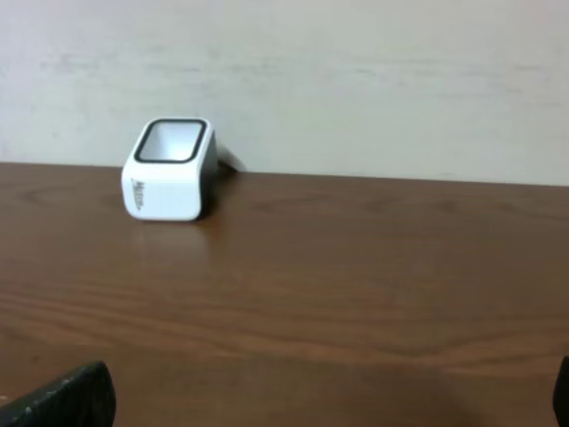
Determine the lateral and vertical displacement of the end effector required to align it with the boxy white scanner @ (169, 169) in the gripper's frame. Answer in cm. The gripper should go 17.4 centimetres left and 5.3 centimetres down.
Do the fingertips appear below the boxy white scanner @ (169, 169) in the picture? Yes.
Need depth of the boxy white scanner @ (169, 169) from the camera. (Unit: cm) I'd estimate 46.9 centimetres.
